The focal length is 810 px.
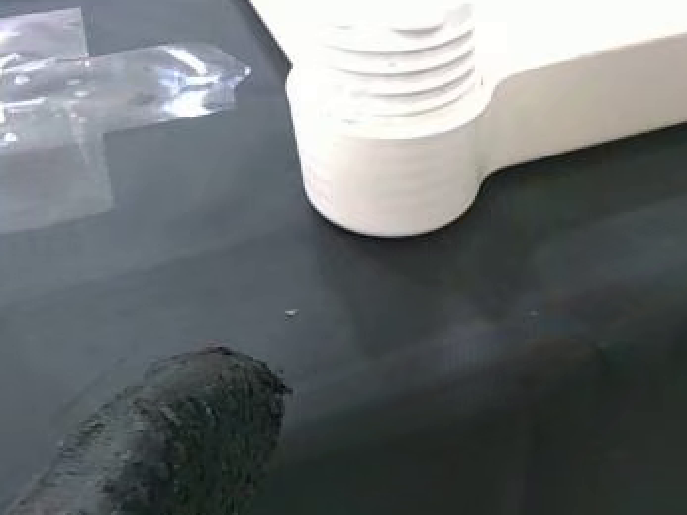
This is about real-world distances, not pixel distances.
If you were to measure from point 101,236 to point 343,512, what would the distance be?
11.0 cm

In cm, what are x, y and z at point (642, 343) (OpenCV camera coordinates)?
(8.7, 2.5, 22.4)

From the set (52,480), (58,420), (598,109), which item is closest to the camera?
(52,480)

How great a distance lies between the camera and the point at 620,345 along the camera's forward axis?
22.3cm

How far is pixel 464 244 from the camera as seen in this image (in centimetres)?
24.5

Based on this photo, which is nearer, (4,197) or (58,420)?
(58,420)

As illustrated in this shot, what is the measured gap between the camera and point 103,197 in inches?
10.64

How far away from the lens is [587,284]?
0.23 meters

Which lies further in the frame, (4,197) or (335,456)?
(4,197)

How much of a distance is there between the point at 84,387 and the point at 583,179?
0.17 metres

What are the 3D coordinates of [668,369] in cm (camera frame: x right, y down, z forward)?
(9.7, 3.3, 22.9)

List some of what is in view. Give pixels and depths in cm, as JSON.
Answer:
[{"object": "socket", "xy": [389, 129], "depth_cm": 22.4}]

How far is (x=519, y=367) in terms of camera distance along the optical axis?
0.22m

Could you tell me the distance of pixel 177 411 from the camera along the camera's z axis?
80 millimetres

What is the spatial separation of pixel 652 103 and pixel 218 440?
0.772ft

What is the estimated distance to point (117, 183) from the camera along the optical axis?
27.5 centimetres

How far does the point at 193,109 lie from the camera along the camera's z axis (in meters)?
0.30

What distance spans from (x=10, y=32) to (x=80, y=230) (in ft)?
0.48
